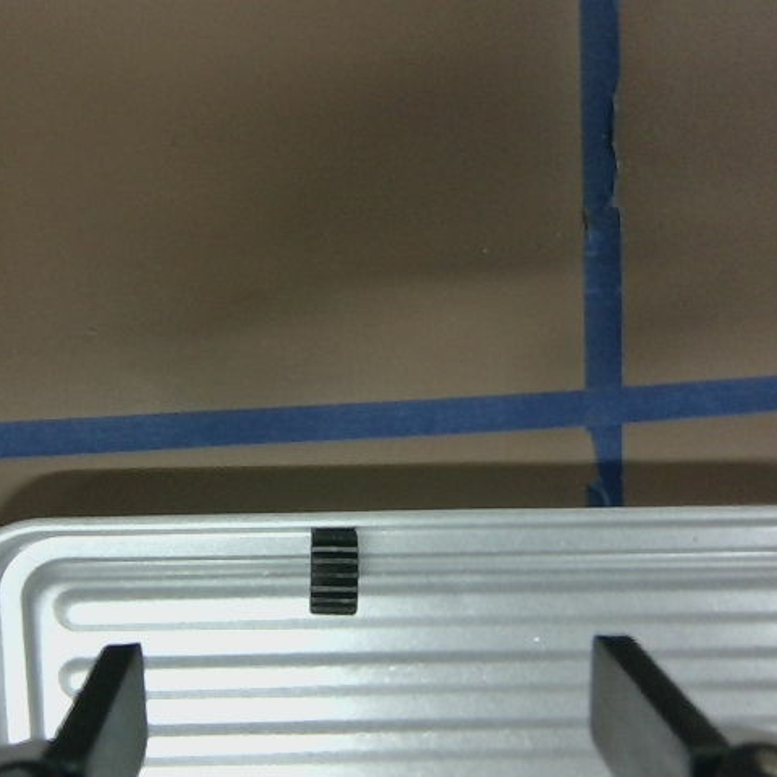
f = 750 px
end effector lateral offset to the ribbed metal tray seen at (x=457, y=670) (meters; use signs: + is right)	0.03
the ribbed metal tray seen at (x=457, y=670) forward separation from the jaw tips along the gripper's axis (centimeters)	5
